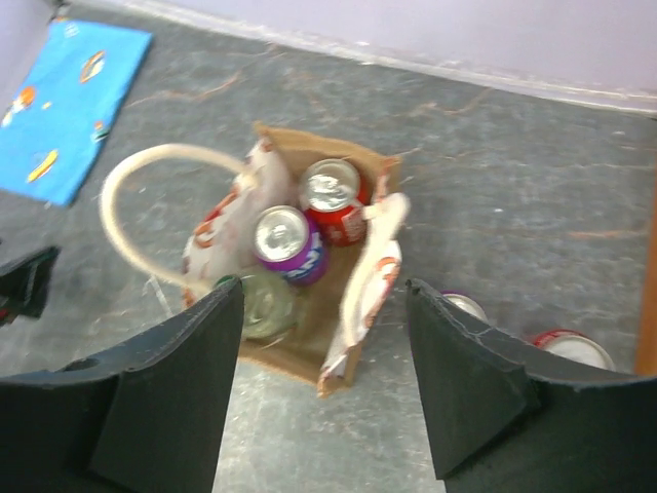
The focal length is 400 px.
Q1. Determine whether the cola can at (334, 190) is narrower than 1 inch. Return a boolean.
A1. False

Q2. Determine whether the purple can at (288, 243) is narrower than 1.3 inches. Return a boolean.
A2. False

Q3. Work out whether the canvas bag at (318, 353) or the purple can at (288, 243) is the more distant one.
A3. The canvas bag.

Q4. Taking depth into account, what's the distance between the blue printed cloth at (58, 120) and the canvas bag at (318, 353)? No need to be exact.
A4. 20 inches.

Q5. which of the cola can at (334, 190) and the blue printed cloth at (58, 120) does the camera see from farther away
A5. The blue printed cloth.

